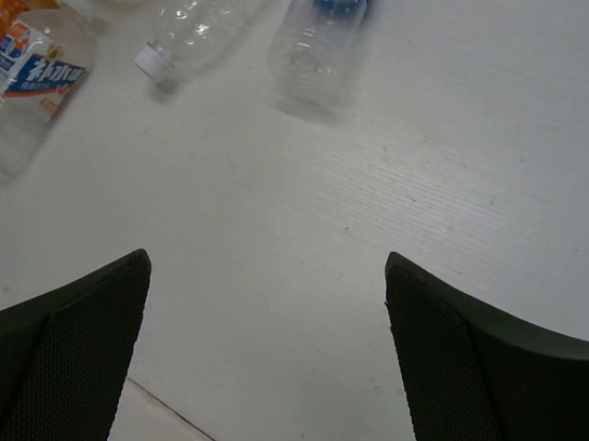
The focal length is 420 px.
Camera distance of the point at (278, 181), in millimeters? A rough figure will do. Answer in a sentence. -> The distance between the camera and the point at (278, 181) comes out to 372 mm.
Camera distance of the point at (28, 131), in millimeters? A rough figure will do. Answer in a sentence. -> The distance between the camera and the point at (28, 131) comes out to 440 mm.
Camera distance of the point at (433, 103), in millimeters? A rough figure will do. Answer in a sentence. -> The distance between the camera and the point at (433, 103) comes out to 358 mm.
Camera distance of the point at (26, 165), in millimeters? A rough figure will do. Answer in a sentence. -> The distance between the camera and the point at (26, 165) comes out to 435 mm.
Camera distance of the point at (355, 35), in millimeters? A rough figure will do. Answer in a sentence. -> The distance between the camera and the point at (355, 35) comes out to 388 mm.
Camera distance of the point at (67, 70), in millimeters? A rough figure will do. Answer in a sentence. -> The distance between the camera and the point at (67, 70) comes out to 422 mm.
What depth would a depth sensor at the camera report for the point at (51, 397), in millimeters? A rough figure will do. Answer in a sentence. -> The distance from the camera to the point at (51, 397) is 88 mm.
